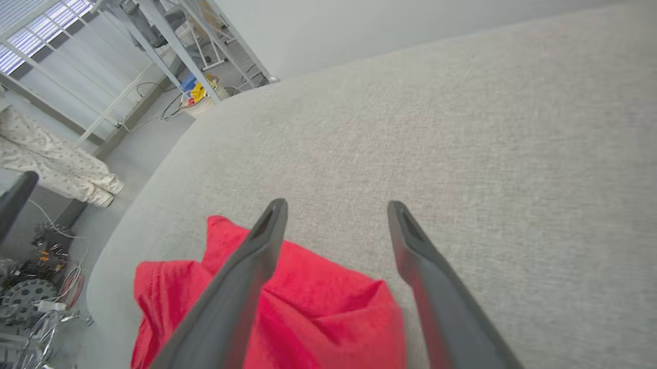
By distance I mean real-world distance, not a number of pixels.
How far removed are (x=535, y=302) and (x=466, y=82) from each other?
0.198 m

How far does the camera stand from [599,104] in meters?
0.169

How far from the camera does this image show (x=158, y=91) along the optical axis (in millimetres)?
3360

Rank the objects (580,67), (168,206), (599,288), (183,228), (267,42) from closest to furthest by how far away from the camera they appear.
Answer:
(599,288) → (580,67) → (183,228) → (168,206) → (267,42)

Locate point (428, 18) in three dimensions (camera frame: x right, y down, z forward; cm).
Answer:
(19.9, -32.4, 48.9)

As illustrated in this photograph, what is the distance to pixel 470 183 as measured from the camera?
0.183 m

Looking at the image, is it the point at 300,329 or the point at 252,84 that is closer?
the point at 300,329

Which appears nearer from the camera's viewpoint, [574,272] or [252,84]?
[574,272]

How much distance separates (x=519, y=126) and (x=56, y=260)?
325.4 centimetres

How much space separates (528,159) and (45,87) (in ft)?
14.245

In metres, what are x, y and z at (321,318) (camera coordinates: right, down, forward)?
(-0.004, 0.087, 0.161)

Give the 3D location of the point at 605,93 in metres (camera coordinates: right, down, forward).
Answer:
(0.202, -0.065, 0.172)

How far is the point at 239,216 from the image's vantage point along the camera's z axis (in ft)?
0.966

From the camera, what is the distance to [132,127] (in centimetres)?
328.3

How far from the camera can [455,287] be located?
2.55 inches

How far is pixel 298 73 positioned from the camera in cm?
76.4

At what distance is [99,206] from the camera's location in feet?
7.769

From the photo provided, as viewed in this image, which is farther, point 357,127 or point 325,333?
point 357,127

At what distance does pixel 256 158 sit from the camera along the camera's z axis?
34.4 cm

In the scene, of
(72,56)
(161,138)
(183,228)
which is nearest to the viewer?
(183,228)

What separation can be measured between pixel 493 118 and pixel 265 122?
11.87 inches

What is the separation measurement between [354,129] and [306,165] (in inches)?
2.60

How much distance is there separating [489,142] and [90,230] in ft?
9.953
